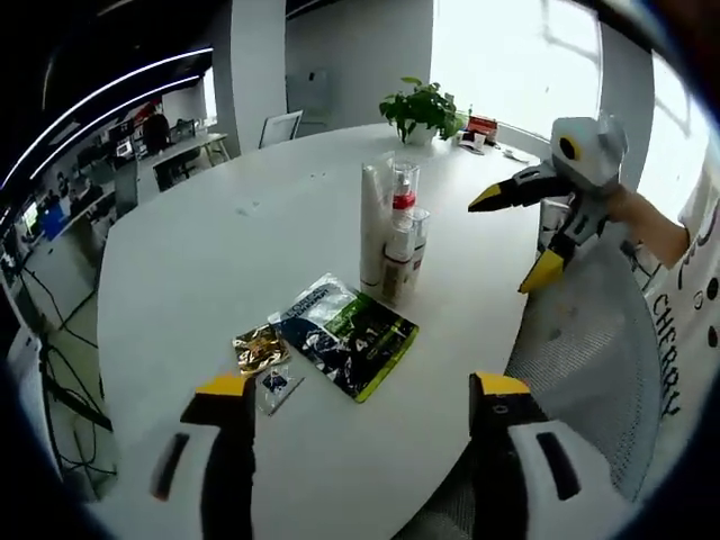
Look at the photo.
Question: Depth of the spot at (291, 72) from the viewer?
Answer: Relative to the camera, the spot at (291, 72) sits at a depth of 2.49 metres.

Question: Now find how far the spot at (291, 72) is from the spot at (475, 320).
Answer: A string stretched from the spot at (475, 320) to the spot at (291, 72) would measure 3.90 metres.

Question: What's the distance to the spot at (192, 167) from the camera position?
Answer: Seen from the camera, the spot at (192, 167) lies at a depth of 2.46 metres.

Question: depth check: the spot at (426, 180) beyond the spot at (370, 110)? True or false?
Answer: false

